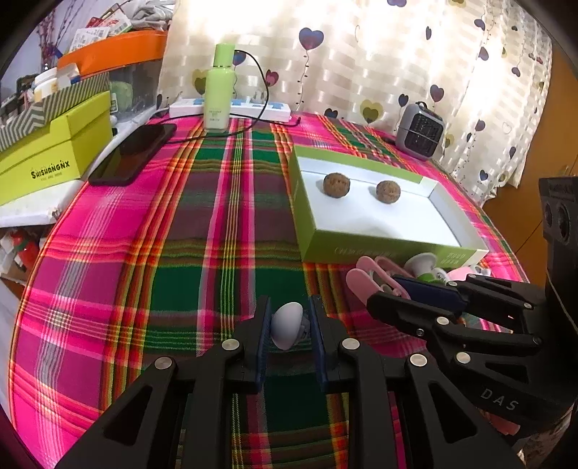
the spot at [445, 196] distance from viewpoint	27.3 cm
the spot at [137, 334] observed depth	11.1 cm
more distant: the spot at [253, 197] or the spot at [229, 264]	the spot at [253, 197]
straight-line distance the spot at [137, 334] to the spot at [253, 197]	16.2 cm
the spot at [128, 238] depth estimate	15.4 cm
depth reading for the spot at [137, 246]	15.2 cm
